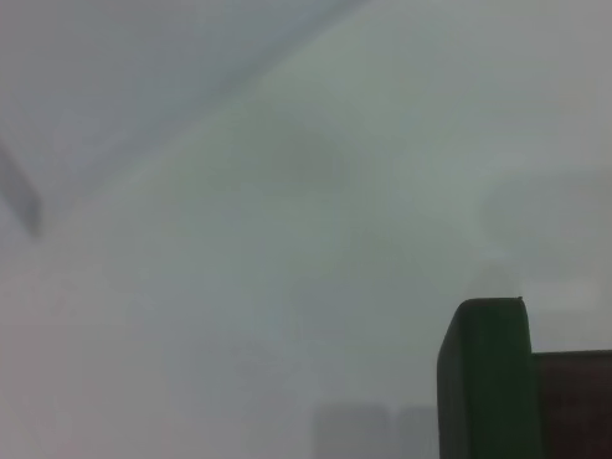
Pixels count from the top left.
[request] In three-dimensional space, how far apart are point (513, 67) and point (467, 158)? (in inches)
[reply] They're about 2.8 inches apart.
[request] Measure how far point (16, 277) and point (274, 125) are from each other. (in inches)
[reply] approx 7.7 inches
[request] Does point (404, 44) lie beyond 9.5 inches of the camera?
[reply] yes
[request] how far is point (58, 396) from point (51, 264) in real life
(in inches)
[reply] My estimate is 3.6 inches.
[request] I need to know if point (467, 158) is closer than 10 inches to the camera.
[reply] no
